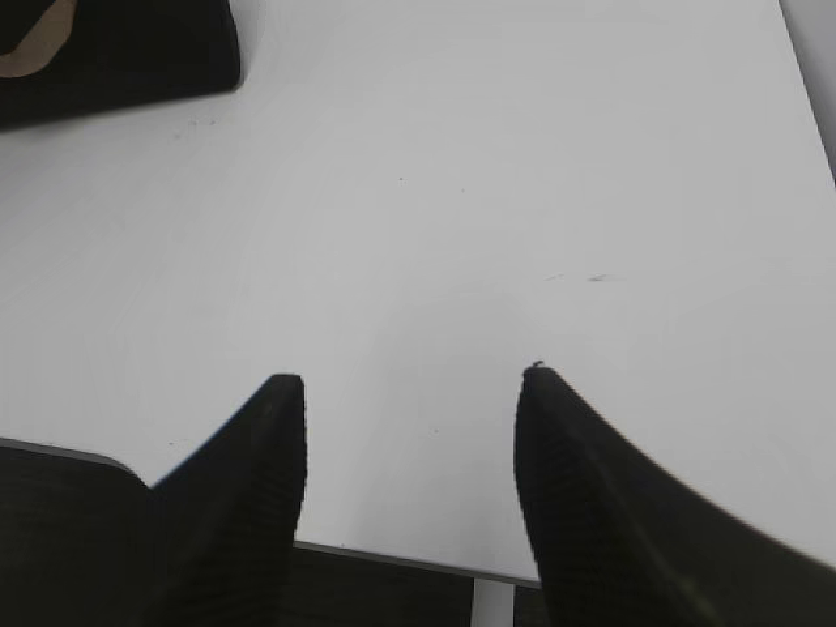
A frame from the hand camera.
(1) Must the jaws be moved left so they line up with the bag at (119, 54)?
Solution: yes
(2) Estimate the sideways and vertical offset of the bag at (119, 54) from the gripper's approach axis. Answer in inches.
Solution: left 7.1, then up 1.6
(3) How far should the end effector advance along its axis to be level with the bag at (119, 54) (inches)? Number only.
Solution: 13.4
